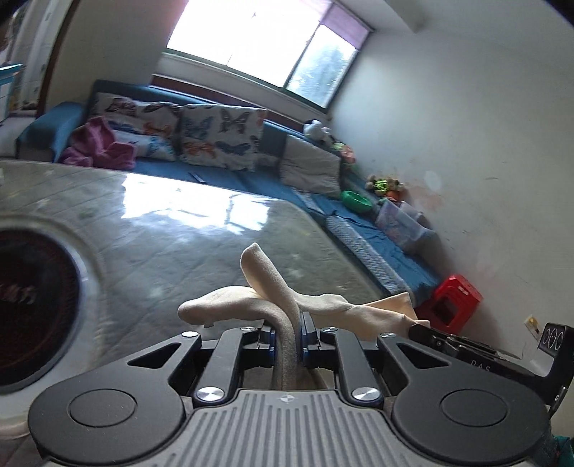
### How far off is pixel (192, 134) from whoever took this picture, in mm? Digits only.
1587

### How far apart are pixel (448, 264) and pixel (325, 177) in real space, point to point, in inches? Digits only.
50.8

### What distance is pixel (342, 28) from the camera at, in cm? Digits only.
226.8

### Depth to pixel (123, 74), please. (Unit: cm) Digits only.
125.5

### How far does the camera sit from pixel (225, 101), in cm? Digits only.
205.9

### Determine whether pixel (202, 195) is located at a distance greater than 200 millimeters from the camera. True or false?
True

